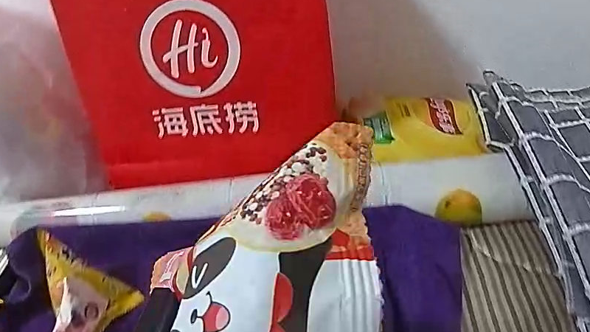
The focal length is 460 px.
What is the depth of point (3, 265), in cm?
40.0
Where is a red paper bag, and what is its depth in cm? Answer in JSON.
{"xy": [192, 19], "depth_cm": 33.4}
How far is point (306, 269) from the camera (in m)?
0.10
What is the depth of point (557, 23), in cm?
40.9
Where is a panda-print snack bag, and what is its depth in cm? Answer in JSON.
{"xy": [277, 325], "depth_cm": 9.0}
